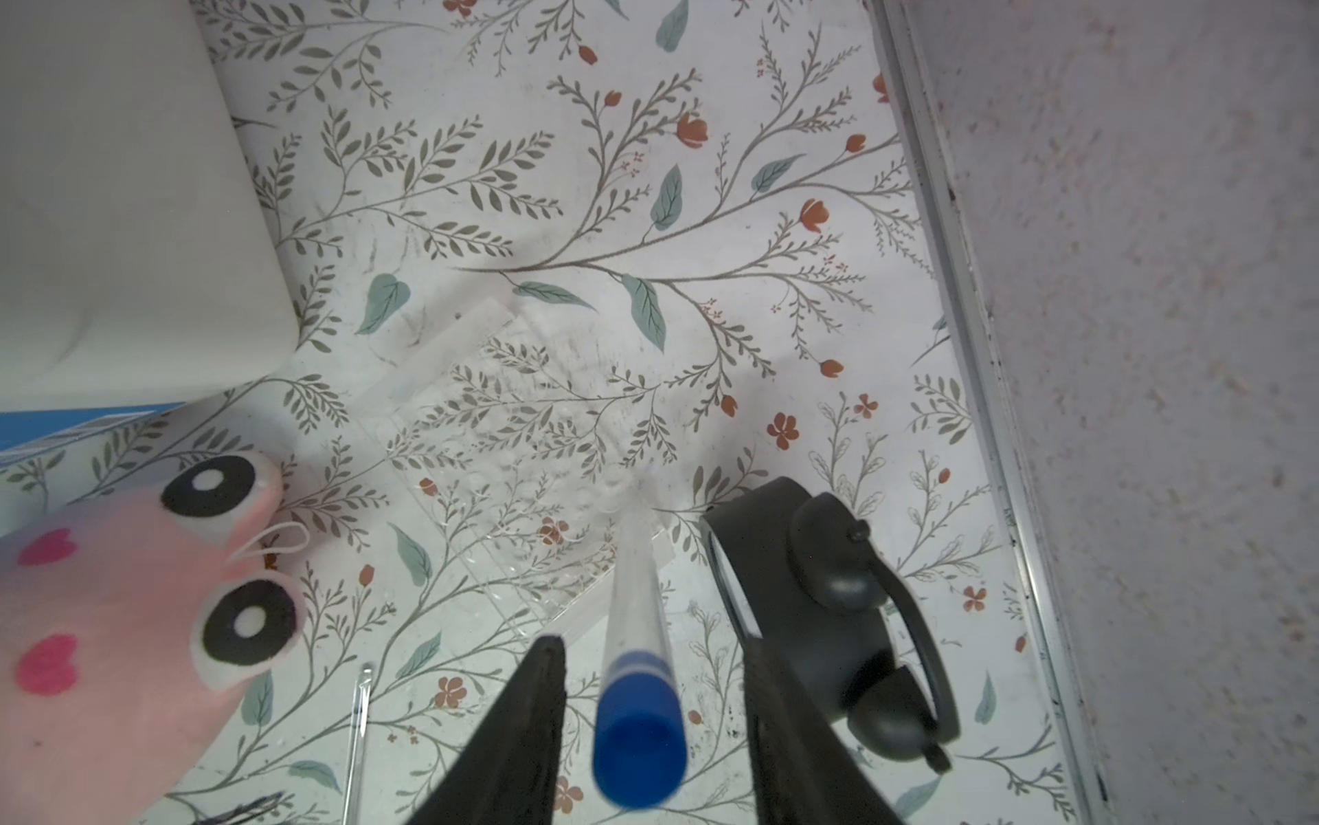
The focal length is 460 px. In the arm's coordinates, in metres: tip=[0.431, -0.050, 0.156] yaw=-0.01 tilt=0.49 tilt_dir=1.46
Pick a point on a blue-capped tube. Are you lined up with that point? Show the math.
Blue-capped tube: at (639, 763)
Going straight down, the gripper lands at: (650, 665)
Error right in the picture ≈ -0.002 m
Error up in the picture ≈ -0.002 m
Picture right, in the arm's axes = (cos(yaw), sin(yaw)) = (cos(-0.01), sin(-0.01)) = (1.000, -0.010)
Picture up, in the arm's axes = (-sin(yaw), cos(yaw)) = (0.010, 1.000)
Move = error right × picture right + error up × picture up = -0.002 × (1.000, -0.010) + (-0.002) × (0.010, 1.000) = (-0.002, -0.002) m
Target = tip + move = (0.431, -0.050) + (-0.002, -0.002) = (0.429, -0.052) m
Distance to move = √((-0.002)² + (-0.002)²) = 0.003 m
Lined up (within 0.02 m)? 0.003 < 0.02, so yes
